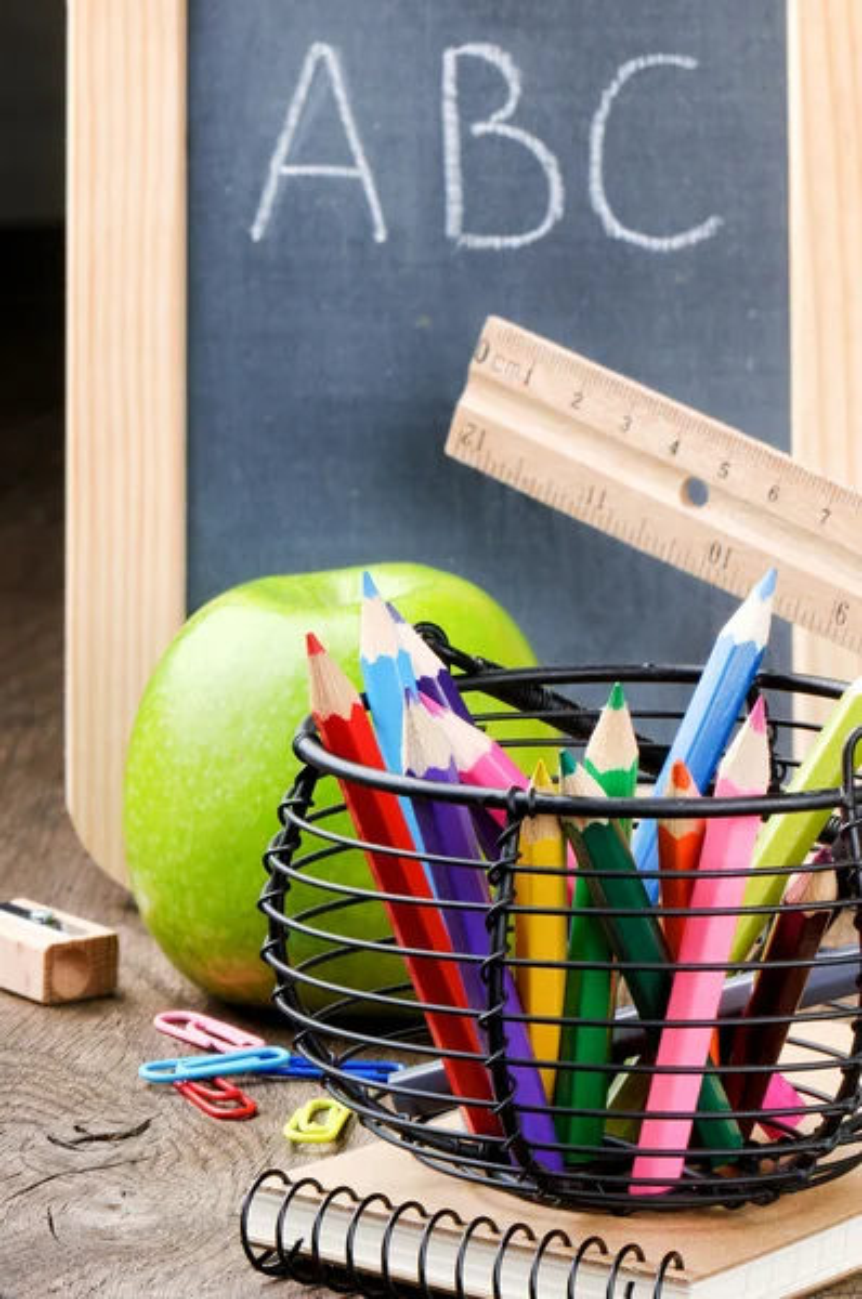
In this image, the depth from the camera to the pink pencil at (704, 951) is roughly 429 mm.
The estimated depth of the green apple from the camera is 591 mm.
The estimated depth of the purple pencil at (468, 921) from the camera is 436 mm.
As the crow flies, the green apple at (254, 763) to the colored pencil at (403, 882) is 156 mm.
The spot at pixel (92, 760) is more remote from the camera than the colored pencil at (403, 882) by 274 mm.
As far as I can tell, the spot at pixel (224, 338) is 717 mm from the camera.
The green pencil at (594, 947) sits 433 mm from the camera.
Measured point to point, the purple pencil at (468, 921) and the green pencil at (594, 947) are 19 mm apart.
